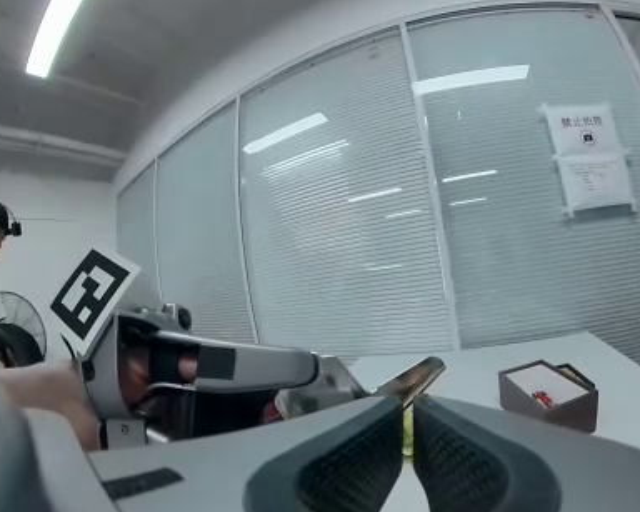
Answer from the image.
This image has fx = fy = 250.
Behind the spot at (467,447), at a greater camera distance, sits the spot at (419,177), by 940 mm.
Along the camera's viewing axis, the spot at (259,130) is 1515 mm out.
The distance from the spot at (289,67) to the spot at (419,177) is 1109 mm.
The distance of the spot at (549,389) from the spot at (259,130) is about 1799 mm.
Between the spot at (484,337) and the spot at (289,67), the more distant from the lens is the spot at (289,67).
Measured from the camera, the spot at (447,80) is 938 mm away.
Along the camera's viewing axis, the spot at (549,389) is 366 mm out.
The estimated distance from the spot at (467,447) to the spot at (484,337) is 1026 mm.
